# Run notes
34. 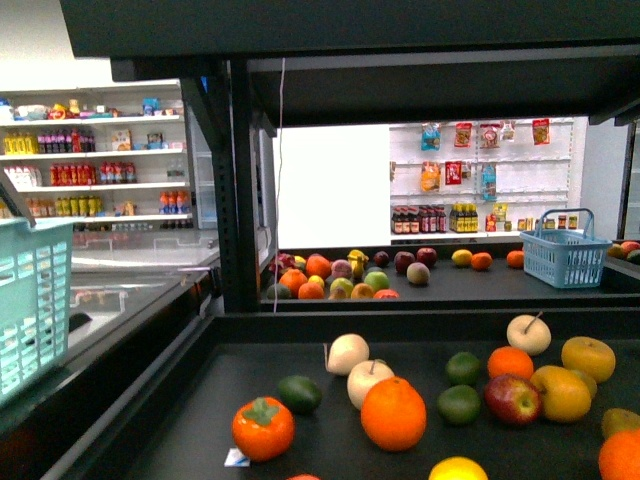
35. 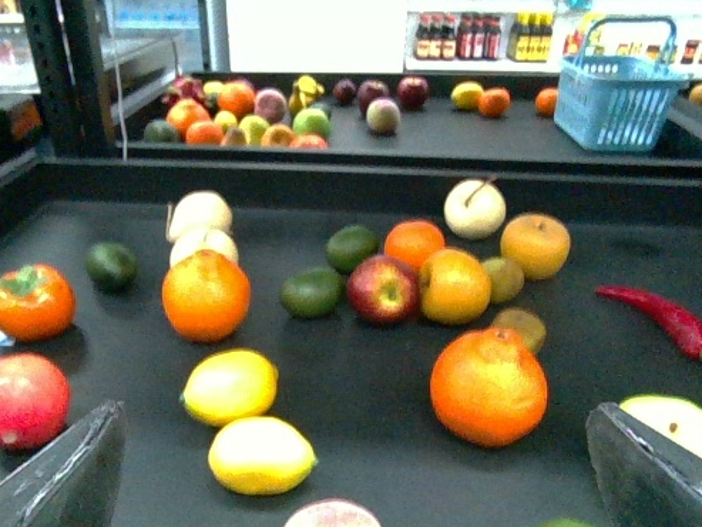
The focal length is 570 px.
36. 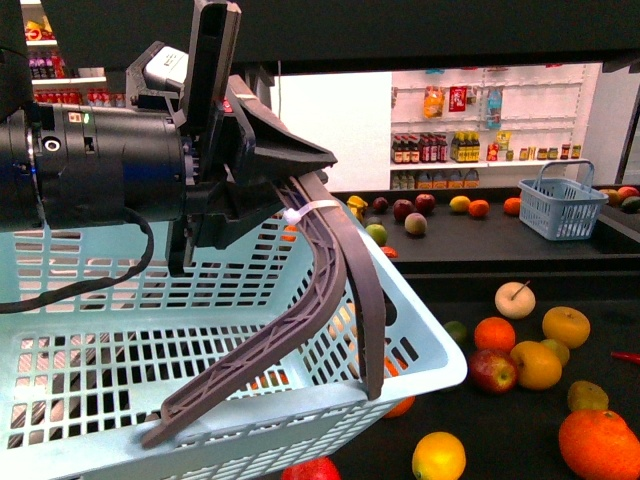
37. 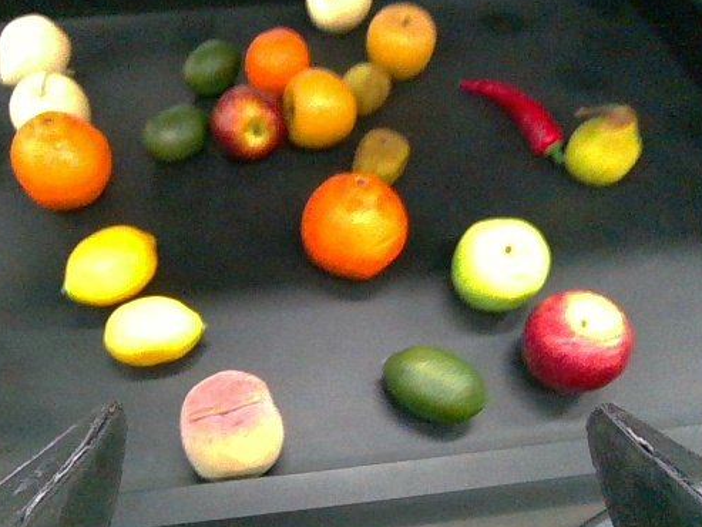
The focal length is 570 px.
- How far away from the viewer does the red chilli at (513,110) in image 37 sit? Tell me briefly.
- Estimated at 25.4 in.
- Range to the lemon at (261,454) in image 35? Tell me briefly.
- Looks like 17.6 in.
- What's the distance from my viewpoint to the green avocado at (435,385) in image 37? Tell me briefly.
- About 16.3 in.
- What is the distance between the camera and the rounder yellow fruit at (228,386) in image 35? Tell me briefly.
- The depth is 20.2 in.
